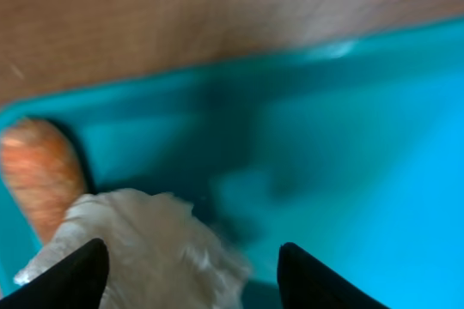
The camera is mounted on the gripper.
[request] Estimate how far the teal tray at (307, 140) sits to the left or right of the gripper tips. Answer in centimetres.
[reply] right by 4.3 cm
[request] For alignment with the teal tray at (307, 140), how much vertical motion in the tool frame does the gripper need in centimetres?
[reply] up by 3.2 cm
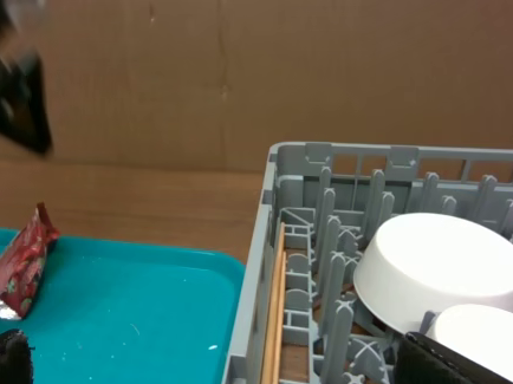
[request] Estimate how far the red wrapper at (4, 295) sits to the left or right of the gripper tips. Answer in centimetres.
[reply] left by 18.2 cm
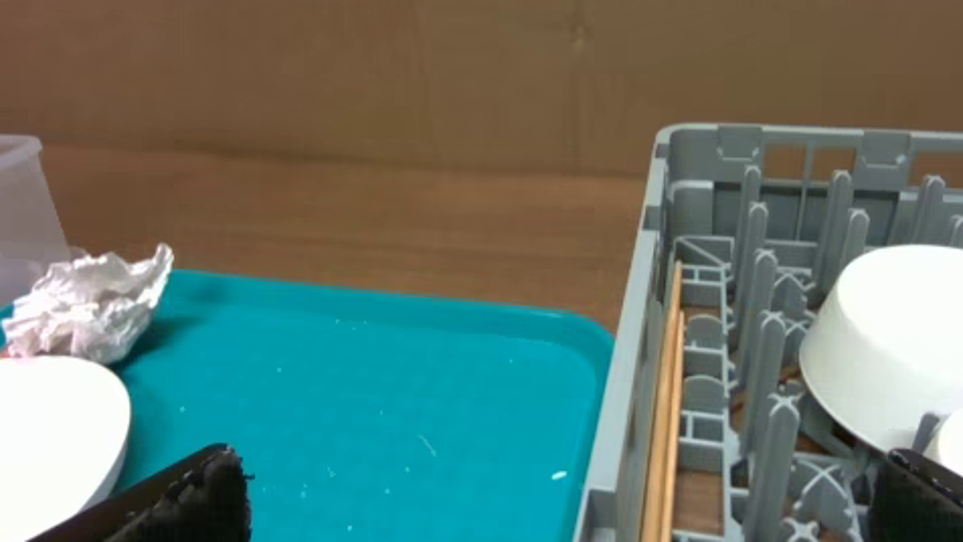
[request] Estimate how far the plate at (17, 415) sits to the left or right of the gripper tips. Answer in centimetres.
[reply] left by 28.6 cm
